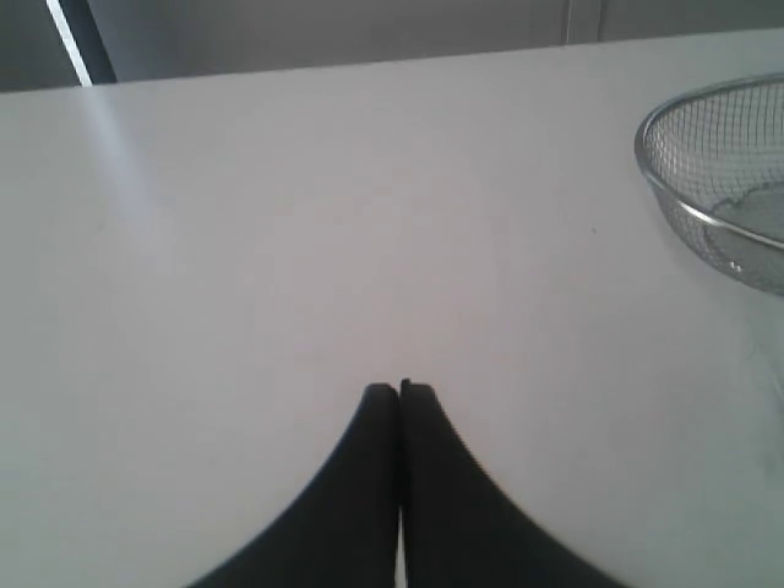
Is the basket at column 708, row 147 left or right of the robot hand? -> Right.
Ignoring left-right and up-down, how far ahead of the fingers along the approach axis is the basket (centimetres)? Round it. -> 36 centimeters.
